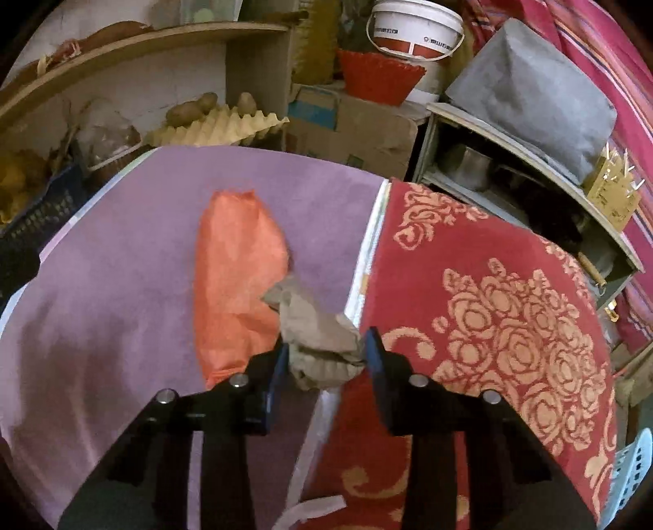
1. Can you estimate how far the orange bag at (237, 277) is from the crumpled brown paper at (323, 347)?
approx. 85 millimetres
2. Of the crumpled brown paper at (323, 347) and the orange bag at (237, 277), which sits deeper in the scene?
the orange bag
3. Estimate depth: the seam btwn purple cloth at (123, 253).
approx. 167 millimetres
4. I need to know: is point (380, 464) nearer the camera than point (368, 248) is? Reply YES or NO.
YES
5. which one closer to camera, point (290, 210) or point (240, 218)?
point (240, 218)
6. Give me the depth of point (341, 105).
approx. 490 millimetres
